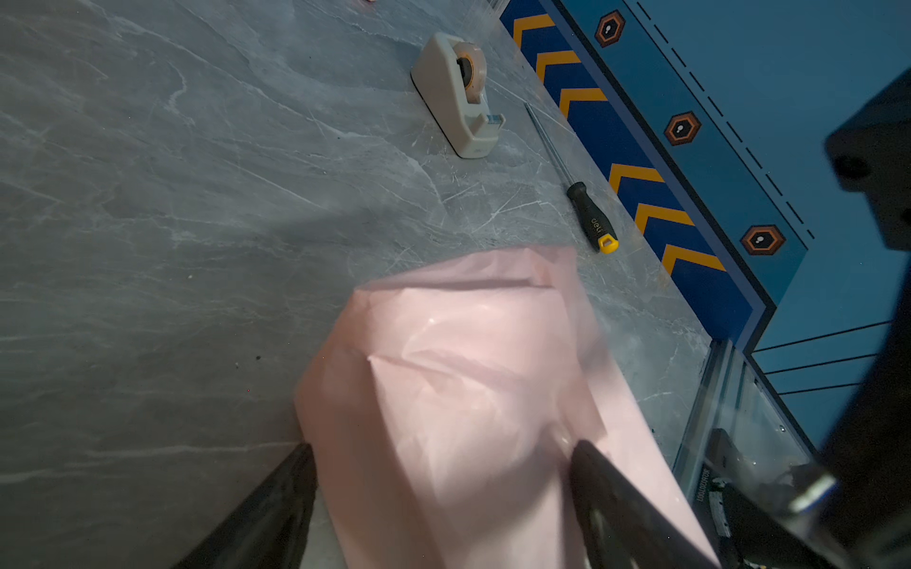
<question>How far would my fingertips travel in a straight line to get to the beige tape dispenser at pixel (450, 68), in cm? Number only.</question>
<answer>34.0</answer>
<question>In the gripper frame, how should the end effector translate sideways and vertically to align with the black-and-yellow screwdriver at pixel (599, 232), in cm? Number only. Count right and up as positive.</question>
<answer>[20.1, -4.4]</answer>
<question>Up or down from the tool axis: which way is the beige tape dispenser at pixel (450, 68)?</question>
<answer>up</answer>
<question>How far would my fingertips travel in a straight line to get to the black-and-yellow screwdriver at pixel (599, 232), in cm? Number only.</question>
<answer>38.3</answer>
